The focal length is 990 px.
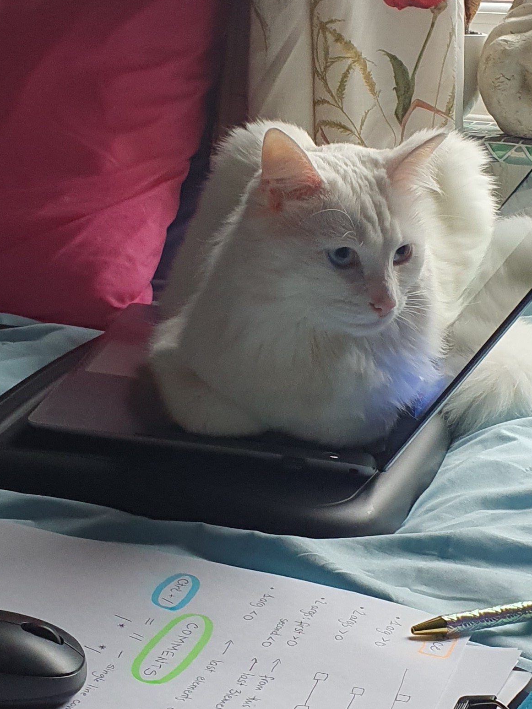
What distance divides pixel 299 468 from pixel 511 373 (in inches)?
10.2

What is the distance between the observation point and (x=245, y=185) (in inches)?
36.2

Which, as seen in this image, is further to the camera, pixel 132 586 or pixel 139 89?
pixel 139 89

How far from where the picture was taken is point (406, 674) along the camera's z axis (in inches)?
22.7

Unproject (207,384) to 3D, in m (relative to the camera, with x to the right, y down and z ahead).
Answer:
(-0.05, 0.02, 0.83)

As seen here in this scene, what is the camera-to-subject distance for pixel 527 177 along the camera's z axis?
2.94 feet

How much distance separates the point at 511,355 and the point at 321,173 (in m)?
0.29

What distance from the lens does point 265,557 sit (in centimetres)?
70

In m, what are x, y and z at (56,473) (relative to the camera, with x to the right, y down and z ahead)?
(-0.16, 0.09, 0.79)

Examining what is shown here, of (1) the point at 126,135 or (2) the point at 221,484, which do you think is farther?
(1) the point at 126,135

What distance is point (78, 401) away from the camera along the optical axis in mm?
869

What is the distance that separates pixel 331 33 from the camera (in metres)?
1.23

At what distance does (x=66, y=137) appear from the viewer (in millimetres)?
1144

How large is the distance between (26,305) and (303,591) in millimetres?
604

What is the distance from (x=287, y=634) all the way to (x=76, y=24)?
2.69 feet

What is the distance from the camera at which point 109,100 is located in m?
1.15

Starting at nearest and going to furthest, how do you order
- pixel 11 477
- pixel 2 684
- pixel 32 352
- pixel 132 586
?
pixel 2 684, pixel 132 586, pixel 11 477, pixel 32 352

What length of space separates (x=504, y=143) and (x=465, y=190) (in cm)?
39

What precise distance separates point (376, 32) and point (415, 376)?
0.63 metres

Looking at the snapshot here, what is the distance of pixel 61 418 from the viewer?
2.75 ft

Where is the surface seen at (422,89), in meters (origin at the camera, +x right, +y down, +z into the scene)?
(0.20, -0.34, 1.25)

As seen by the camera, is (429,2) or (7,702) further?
(429,2)

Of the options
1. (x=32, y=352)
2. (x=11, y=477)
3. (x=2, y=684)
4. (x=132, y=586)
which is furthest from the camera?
(x=32, y=352)
